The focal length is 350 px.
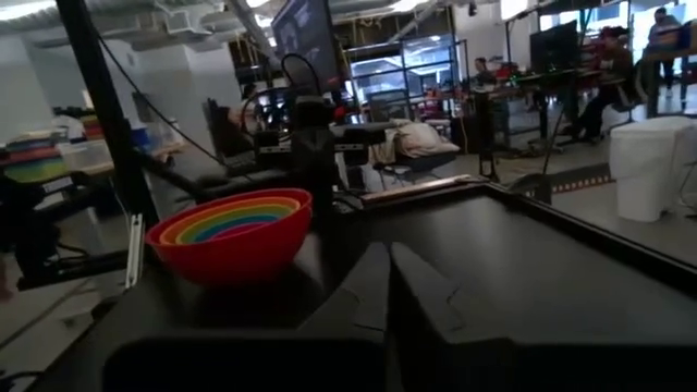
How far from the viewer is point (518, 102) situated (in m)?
4.11

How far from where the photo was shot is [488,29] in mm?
4970

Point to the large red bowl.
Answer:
(232,235)

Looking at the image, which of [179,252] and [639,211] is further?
[639,211]

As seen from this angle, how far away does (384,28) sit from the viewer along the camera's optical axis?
16.690 feet

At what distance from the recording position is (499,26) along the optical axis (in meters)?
4.95

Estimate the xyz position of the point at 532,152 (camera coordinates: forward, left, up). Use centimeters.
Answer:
(396.1, -203.6, 50.5)

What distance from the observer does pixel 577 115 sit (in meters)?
3.92

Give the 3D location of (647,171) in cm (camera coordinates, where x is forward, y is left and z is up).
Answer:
(211.7, -179.2, 16.0)

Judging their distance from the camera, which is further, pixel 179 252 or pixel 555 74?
pixel 555 74

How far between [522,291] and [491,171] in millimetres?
3424

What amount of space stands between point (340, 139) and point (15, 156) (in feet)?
6.46

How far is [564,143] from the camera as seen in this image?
159.07 inches

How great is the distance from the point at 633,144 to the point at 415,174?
1.41m

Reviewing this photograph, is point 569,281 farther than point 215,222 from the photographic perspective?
No

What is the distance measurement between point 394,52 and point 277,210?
195.82 inches

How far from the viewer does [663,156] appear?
2.04 meters

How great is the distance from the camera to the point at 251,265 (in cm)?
47.3
